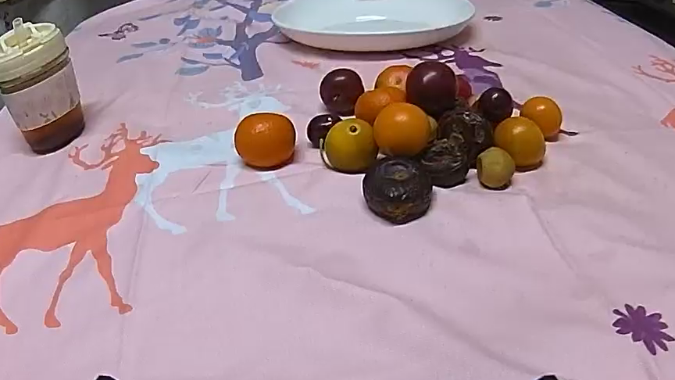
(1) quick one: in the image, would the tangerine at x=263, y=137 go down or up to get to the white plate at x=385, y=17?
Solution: up
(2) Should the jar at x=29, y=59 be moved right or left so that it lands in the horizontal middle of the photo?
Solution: right
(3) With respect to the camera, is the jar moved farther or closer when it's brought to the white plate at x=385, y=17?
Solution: farther
